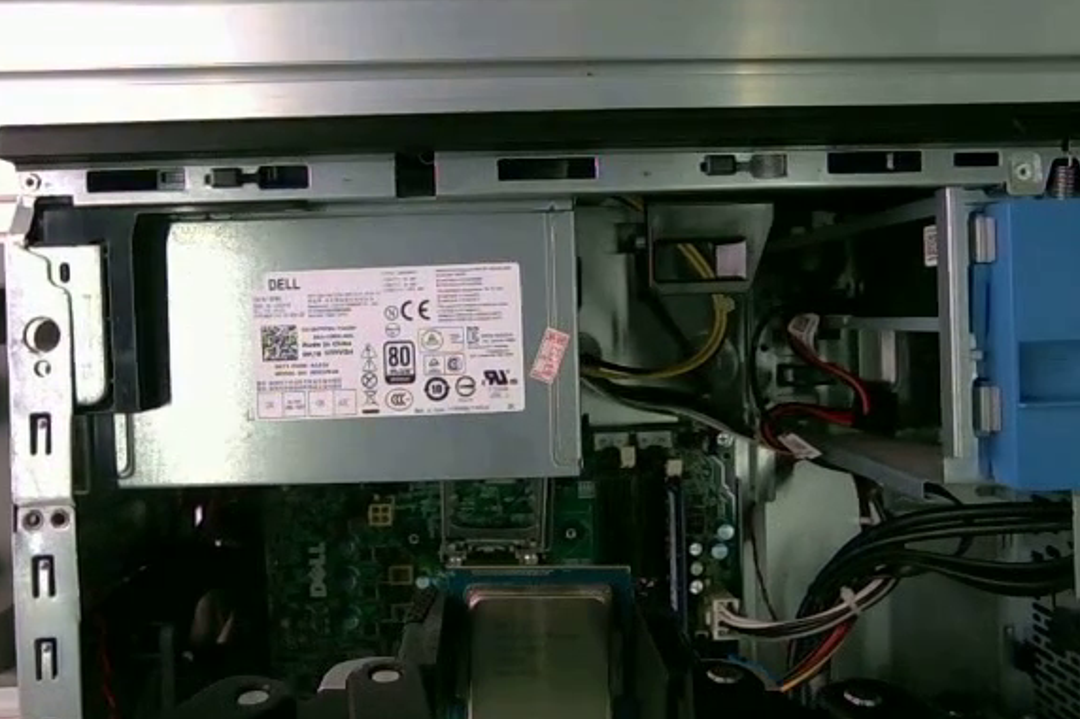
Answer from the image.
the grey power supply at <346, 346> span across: 8 cm
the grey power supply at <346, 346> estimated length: 12 cm
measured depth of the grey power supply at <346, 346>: 21 cm
